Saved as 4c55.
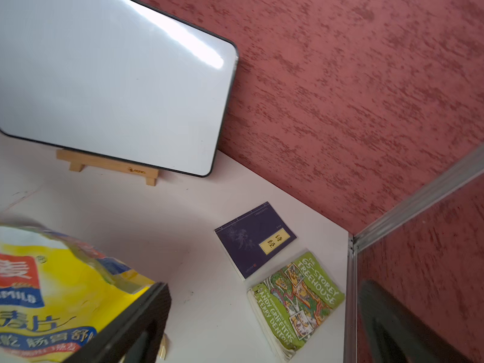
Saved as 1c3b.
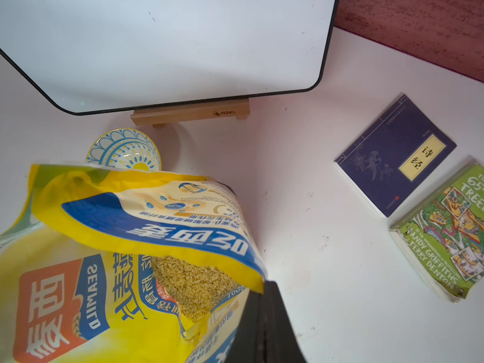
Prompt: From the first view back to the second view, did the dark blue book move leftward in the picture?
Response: no

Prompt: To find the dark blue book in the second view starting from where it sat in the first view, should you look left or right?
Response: right

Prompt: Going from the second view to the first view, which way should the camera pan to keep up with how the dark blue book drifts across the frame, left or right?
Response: left

